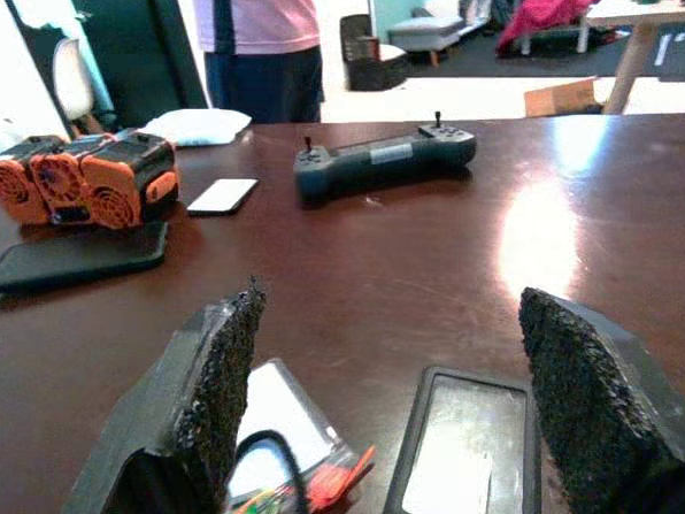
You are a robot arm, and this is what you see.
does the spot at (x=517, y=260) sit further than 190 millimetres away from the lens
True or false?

True

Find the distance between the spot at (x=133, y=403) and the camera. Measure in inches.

3 inches

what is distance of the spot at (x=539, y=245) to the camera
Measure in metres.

0.40 metres

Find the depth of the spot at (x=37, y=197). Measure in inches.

21 inches

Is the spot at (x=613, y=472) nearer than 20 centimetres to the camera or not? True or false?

True

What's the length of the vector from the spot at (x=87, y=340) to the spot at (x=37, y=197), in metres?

0.26 metres

